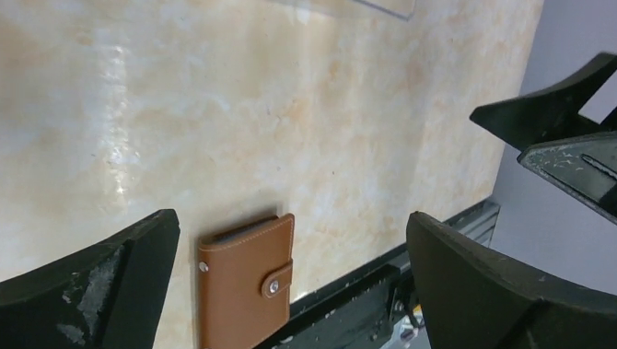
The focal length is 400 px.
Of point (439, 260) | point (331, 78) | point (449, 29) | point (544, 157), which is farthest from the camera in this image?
point (449, 29)

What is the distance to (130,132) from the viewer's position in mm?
203

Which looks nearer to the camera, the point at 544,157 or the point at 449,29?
the point at 544,157

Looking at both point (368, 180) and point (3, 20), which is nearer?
point (3, 20)

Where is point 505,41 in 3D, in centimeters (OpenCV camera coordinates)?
(27.9, -18.9, 57.5)

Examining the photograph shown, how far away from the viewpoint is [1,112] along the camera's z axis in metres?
0.159

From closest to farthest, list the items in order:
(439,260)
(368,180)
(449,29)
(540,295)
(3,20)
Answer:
(540,295) < (439,260) < (3,20) < (368,180) < (449,29)

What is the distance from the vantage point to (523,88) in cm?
73.4

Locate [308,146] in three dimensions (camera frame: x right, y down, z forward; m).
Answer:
(0.000, -0.022, 0.315)

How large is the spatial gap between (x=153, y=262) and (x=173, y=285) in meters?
0.145

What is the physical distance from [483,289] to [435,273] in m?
0.030

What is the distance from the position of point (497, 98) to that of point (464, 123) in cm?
11.8

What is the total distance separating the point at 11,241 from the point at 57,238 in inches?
0.77

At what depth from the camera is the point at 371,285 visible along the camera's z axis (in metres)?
0.473

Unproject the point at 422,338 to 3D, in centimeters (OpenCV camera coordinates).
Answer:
(18.8, 27.3, 67.0)

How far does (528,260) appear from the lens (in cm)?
79.8

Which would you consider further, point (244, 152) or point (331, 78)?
point (331, 78)

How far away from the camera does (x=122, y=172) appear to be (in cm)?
20.6

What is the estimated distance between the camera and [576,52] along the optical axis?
0.684 m

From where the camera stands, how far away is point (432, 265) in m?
0.123

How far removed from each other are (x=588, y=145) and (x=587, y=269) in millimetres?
611

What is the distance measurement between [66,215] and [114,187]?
26mm

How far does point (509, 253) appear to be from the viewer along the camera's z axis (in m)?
0.818
